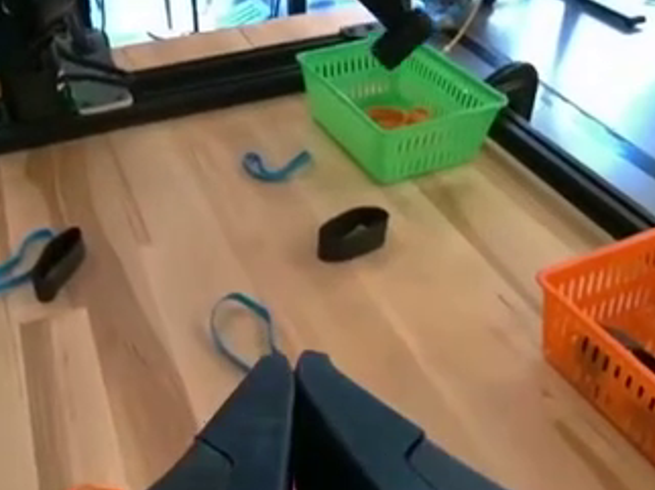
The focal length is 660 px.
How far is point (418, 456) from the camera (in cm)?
7.0
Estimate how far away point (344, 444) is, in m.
0.072
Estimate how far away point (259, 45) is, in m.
0.704
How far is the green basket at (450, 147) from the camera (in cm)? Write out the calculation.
Physical size ≈ 13.5 cm
Edges: (320, 124), (484, 83)
Apparent size = √((484 − 320)² + (124 − 83)²) = 169 px
Distance = focal length × physical size ÷ apparent size = 660 × 13.5 ÷ 169 = 52.7 cm
